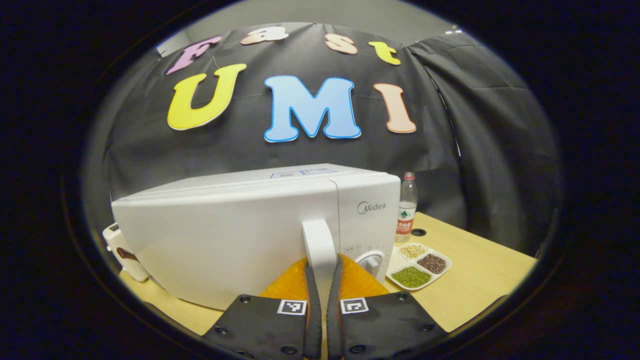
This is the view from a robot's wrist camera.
Is it the case that the surface at (222,248) lies farther from the camera than the surface at (444,228)? (yes/no)
no
Camera-wise, the surface at (300,232) or the surface at (216,139), which is closer?
the surface at (300,232)
The surface at (351,113) is it farther from camera than the surface at (257,209)? (yes/no)
yes
Camera distance of the surface at (456,207), in mm?
684 mm
Any idea how far the surface at (456,207) is from the surface at (216,139), in mm?
1247 mm
